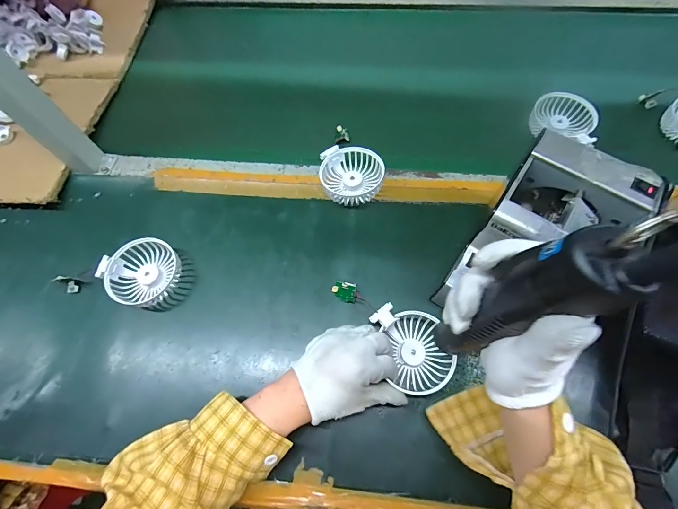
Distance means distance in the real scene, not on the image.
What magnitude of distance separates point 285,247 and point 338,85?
0.308 meters

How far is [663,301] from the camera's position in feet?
1.149

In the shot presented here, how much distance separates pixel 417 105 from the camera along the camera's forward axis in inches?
22.12

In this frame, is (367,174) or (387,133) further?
(387,133)

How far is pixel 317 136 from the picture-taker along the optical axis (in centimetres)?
58.6

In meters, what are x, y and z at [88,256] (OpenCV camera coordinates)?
(-0.362, 0.003, 0.483)

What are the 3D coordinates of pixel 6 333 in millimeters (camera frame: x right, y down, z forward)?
(-431, 102, 435)

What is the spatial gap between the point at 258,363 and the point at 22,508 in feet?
1.838

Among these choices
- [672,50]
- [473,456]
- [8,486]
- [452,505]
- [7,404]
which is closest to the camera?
[473,456]

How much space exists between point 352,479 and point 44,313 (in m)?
0.446

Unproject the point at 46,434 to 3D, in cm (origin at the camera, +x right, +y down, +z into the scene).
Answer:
(-33.8, 20.7, 38.7)

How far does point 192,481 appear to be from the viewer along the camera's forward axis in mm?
303

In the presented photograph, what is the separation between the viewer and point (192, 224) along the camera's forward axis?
48.8 centimetres

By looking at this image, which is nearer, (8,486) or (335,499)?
(335,499)

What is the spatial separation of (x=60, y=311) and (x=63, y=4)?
0.615 metres

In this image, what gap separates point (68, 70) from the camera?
2.052 feet

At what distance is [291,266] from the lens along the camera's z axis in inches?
18.00

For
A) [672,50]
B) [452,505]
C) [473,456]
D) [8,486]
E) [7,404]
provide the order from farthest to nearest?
[8,486]
[672,50]
[7,404]
[452,505]
[473,456]

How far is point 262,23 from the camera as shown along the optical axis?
62.0 cm

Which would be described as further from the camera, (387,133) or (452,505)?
(387,133)

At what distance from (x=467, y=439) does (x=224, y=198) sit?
42.9cm

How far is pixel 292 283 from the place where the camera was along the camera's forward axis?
0.446 m

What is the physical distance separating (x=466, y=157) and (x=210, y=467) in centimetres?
54.3
